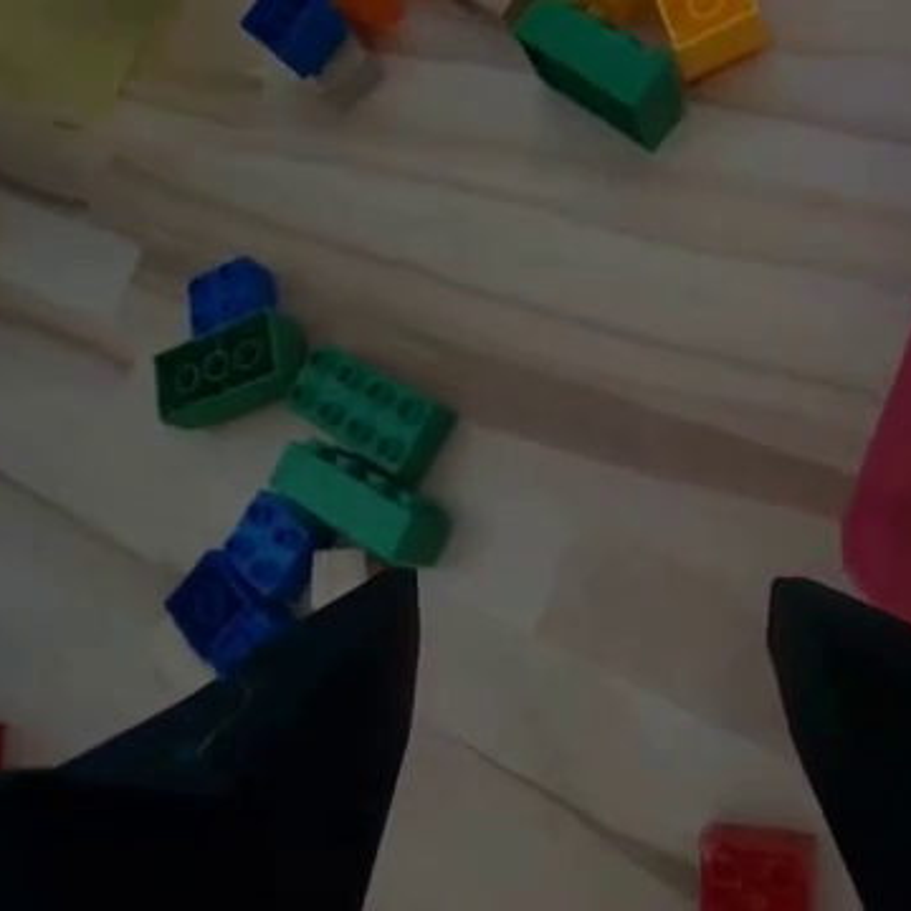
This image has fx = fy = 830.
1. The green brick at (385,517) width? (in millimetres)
26 mm
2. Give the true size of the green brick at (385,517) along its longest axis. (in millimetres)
71 mm
